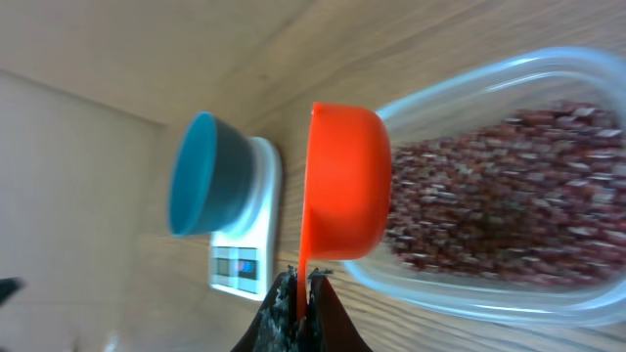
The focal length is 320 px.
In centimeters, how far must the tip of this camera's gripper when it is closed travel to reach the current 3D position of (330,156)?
4.2

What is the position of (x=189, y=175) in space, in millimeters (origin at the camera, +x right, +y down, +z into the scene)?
(-187, 2, 489)

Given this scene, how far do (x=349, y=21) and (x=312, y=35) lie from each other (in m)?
0.080

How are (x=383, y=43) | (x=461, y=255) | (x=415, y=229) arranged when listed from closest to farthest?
(x=461, y=255) < (x=415, y=229) < (x=383, y=43)

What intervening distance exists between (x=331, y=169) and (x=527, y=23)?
0.713 feet

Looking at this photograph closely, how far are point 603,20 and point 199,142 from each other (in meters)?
0.450

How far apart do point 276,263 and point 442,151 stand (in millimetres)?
256

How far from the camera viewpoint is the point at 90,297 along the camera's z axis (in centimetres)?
99.2

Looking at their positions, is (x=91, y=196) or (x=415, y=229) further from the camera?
(x=91, y=196)

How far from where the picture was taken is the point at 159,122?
109.9 centimetres

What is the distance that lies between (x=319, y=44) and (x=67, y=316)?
3.594 ft

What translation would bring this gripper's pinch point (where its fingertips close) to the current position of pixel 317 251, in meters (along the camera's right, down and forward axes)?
(0.003, -0.009, 0.012)

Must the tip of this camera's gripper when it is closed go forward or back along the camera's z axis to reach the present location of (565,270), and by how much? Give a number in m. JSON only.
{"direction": "forward", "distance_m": 0.052}

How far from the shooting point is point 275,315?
0.219 ft

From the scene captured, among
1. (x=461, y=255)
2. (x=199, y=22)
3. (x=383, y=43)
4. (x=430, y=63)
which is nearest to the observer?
(x=461, y=255)

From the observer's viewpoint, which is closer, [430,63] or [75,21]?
[430,63]

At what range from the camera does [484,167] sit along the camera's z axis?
19.0 centimetres

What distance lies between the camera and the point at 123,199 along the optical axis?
1.065 m

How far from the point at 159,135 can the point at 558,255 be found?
119.7cm

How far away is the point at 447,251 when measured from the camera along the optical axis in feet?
0.645

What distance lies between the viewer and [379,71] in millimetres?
331

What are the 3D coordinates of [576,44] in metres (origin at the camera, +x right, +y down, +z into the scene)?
(0.166, -0.081, 0.196)

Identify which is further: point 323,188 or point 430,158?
point 430,158

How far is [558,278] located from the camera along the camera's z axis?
14.9 centimetres

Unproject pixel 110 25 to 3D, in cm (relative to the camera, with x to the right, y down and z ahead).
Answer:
(-38.6, -28.6, 60.5)

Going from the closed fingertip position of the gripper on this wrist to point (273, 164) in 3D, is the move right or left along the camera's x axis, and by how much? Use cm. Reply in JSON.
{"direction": "left", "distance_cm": 4.8}

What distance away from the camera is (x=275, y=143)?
1.536ft
